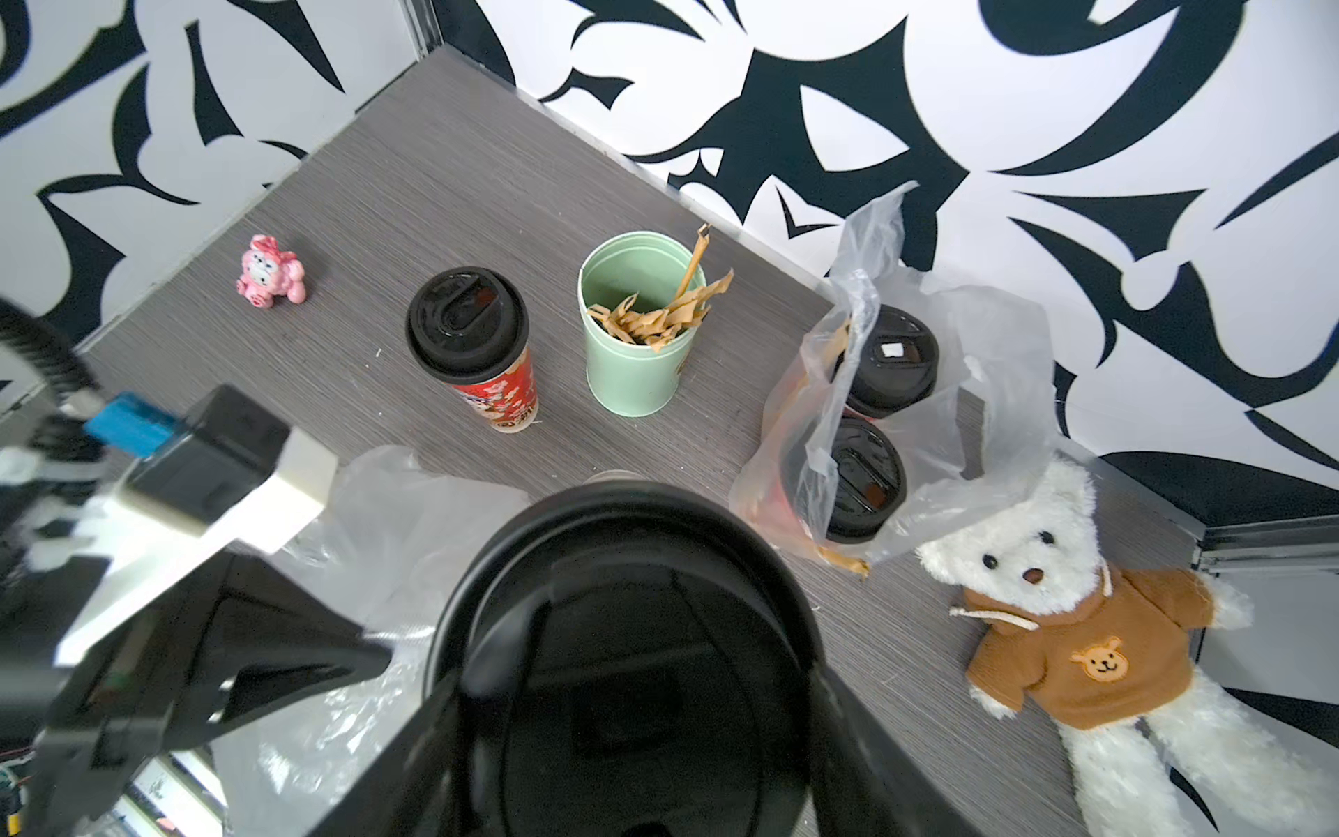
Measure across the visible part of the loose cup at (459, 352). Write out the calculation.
Real size ≈ 8.1 cm
Opposite edges: (416, 357), (527, 345)
Size in pixels = √((527 − 416)² + (357 − 345)²) = 112 px
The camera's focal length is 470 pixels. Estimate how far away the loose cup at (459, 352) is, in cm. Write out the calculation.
Depth = focal length × real size ÷ size in pixels = 470 × 8.1 ÷ 112 = 34.0 cm
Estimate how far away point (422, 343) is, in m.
0.333
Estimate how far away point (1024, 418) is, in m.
0.252
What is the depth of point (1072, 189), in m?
0.392
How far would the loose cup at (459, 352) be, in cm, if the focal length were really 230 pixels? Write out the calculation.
Depth = focal length × real size ÷ size in pixels = 230 × 8.1 ÷ 112 = 16.6 cm
